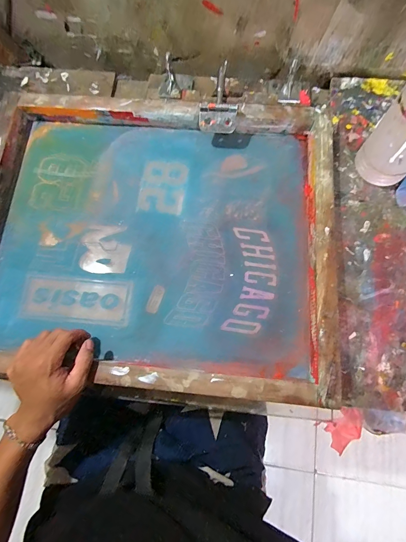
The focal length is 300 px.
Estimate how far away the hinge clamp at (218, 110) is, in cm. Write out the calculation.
Edges: (227, 59), (214, 133)
Real span ~ 12.0 cm
Apparent span = sqrt((227 - 214)**2 + (133 - 59)**2) = 75 px
Depth = focal length * real span / apparent span = 300 * 12.0 / 75 = 48.0 cm
